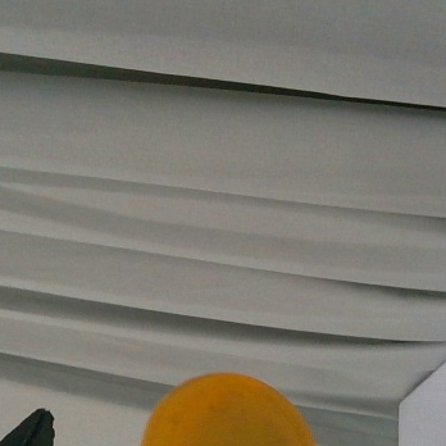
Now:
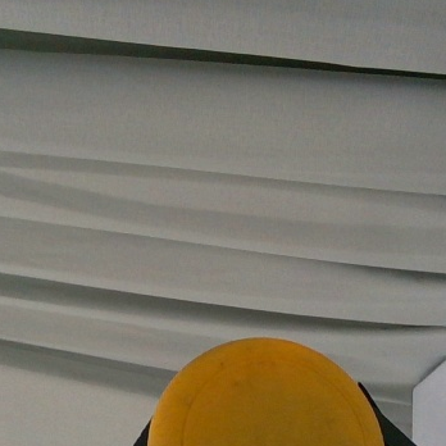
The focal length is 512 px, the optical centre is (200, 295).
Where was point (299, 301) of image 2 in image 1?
[290, 316]
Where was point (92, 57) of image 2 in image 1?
[97, 82]
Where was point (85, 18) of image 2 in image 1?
[92, 47]
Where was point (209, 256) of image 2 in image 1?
[203, 272]
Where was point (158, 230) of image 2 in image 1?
[154, 245]
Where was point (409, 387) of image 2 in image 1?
[395, 402]
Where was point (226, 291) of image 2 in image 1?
[219, 306]
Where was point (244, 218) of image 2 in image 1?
[238, 235]
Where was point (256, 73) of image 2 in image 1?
[253, 100]
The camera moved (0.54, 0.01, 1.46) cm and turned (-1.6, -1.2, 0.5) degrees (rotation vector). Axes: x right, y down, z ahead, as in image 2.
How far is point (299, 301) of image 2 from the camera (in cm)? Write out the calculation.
Match in image 1: (290, 316)
Lens distortion: small
With the camera's turn undone = (290, 316) rotated by (1.6, 1.2, -0.5) degrees = (301, 301)
Shift in x = 301 − 299 = 2 px, too small to triangulate
Estimated depth ≈ 57.0 cm
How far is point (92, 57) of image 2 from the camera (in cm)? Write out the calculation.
Match in image 1: (97, 82)
Lens distortion: small
With the camera's turn undone = (97, 82) rotated by (1.6, 1.2, -0.5) degrees = (105, 67)
Shift in x = 105 − 92 = 13 px
Pixels from centre = 105 − 200 = -95 px
Depth = (focal length × move right − pixels from centre × move ahead) ÷ shift = (512 × 0.54 − (-95) × 1.46) ÷ 13 = (276.48 − (-138.7)) ÷ 13 = 415.18 ÷ 13 = 31.9 cm
